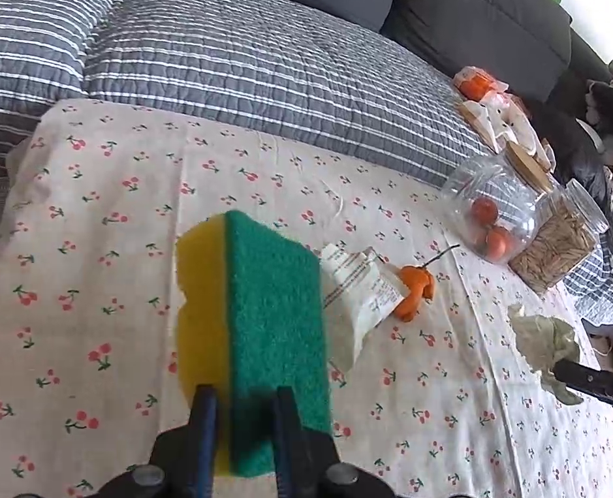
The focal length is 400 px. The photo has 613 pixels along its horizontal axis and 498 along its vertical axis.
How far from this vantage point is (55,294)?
8.41 inches

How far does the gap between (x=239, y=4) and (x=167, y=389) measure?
64.6cm

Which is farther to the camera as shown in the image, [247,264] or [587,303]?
[587,303]

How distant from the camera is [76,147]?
29.1 centimetres

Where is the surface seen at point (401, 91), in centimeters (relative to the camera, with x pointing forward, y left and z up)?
(55.4, -14.6, 23.4)

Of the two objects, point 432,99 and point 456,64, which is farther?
point 456,64

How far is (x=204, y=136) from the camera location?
1.193 ft

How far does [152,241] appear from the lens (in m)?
0.268

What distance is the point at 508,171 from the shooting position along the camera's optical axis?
429 mm

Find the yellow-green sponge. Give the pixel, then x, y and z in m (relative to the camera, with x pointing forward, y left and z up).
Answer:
(253, 337), at (0.120, 0.016, -0.027)

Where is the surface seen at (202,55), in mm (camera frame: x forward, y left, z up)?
(403, 108, 219)

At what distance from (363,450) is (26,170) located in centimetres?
33.2

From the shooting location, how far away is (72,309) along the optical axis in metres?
0.212

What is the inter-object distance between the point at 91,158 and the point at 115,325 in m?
0.159

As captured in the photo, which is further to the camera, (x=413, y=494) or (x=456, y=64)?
(x=456, y=64)

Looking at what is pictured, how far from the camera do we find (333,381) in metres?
0.263

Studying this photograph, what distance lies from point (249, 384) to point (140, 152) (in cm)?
27.3

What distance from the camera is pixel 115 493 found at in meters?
0.060
